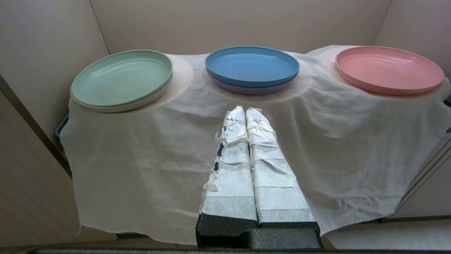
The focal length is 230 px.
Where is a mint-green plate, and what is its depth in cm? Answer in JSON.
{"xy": [130, 74], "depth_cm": 48.4}
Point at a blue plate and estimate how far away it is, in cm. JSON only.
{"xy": [254, 67], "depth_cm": 50.6}
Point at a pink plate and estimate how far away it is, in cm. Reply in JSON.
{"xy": [387, 71], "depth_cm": 49.7}
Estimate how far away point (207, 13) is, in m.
0.62
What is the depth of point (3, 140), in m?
0.39
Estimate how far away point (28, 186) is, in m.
0.48
